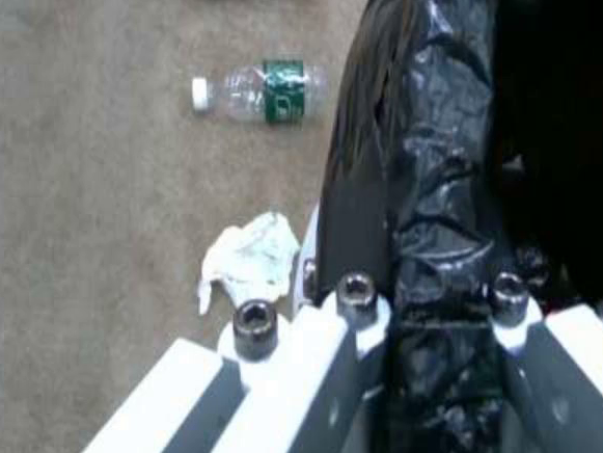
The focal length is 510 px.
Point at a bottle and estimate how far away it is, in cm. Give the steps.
Position in the image: (271, 92)
Opposite edges: (192, 91), (325, 91)
Apparent size = 325 - 192 = 133 px
Physical size ≈ 17.3 cm
Distance from the camera = focal length × physical size / apparent size = 510 × 17.3 / 133 = 66.3 cm
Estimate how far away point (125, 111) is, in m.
0.643
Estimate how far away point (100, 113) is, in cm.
63.2
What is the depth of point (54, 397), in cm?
48.2
